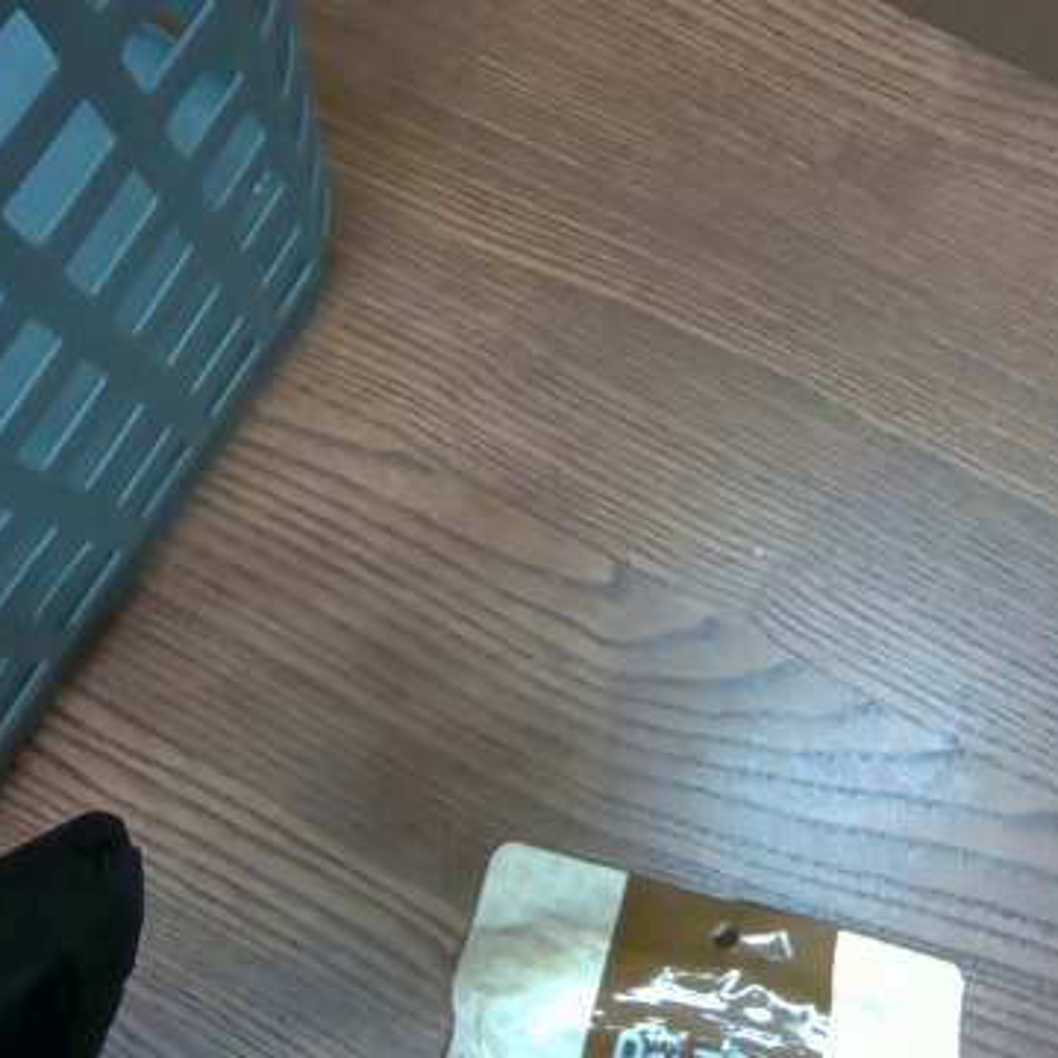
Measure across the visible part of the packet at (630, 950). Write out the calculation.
Physical size ≈ 14.1 cm
Opposite edges: (465, 950), (909, 950)
Apparent size = 909 - 465 = 444 px
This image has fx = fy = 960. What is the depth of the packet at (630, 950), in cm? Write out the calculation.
Distance = focal length × physical size / apparent size = 960 × 14.1 / 444 = 30.5 cm
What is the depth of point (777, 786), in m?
0.32
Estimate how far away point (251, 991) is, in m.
0.29
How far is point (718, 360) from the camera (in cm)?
34.7
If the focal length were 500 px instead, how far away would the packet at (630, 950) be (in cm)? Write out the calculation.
Distance = focal length × physical size / apparent size = 500 × 14.1 / 444 = 15.9 cm
